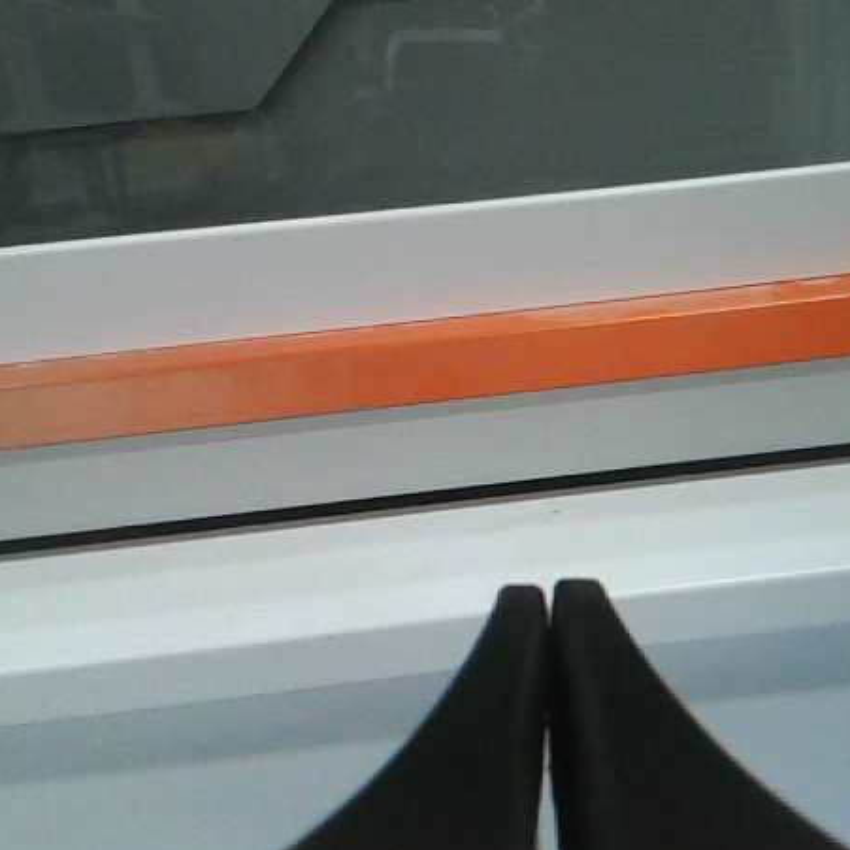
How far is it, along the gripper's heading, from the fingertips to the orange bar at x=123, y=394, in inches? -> about 6.8 in
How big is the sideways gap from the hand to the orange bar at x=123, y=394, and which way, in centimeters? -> left: 13.0 cm
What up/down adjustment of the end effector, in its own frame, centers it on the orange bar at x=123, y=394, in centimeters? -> down: 2.9 cm
